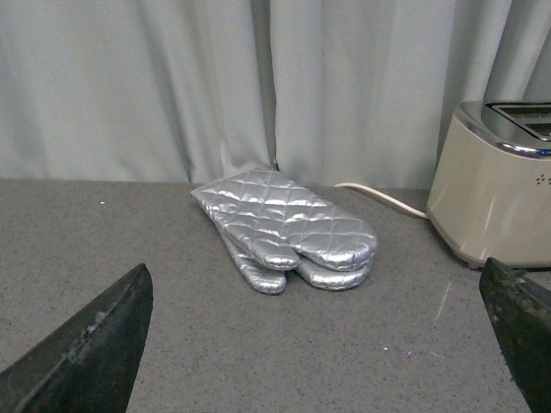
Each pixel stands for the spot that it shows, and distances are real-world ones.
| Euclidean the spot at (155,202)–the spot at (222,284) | 22.0 centimetres. |
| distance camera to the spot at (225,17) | 52.3 centimetres. |
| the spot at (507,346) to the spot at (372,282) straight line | 41.7 centimetres. |
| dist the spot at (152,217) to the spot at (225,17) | 30.5 centimetres. |
